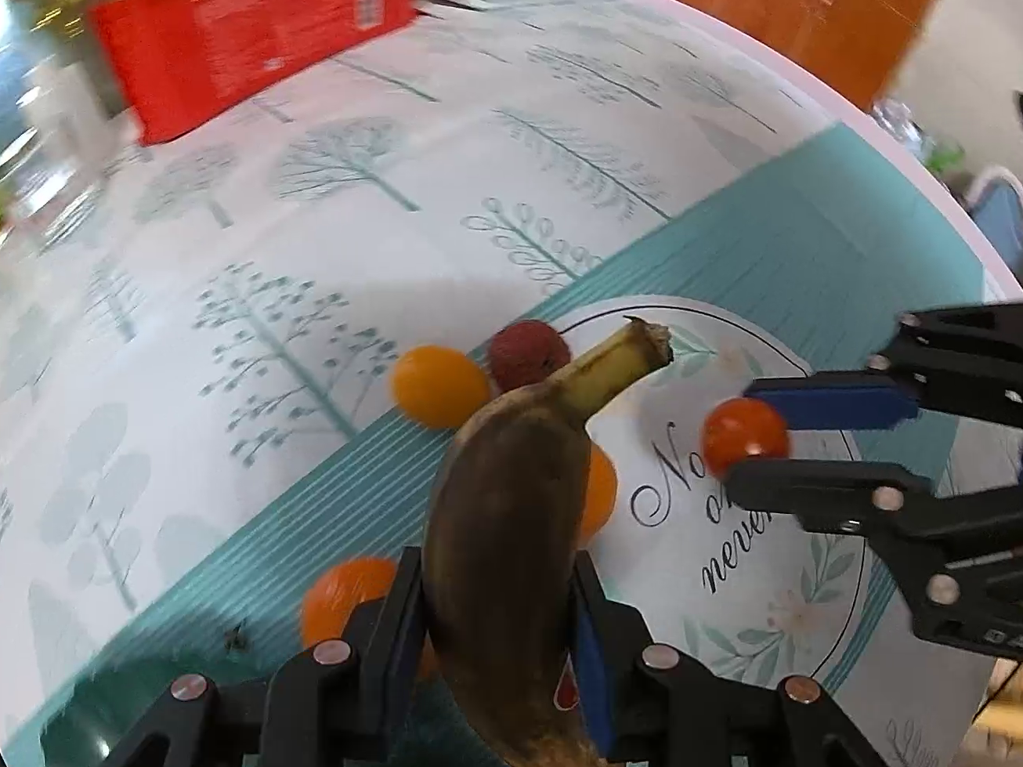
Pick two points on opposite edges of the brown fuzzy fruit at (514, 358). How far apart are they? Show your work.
Real size ≈ 3.0 cm
Endpoints: (491, 373), (558, 333)
Apparent size = √((558 - 491)² + (373 - 333)²) = 78 px
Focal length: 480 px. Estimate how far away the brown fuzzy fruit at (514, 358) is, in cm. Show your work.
Depth = focal length × real size / apparent size = 480 × 3.0 / 78 = 18.5 cm
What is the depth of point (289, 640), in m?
0.161
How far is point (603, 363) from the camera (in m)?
0.092
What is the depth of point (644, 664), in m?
0.074
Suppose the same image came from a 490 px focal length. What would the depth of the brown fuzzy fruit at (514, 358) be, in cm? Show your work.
Depth = focal length × real size / apparent size = 490 × 3.0 / 78 = 18.8 cm
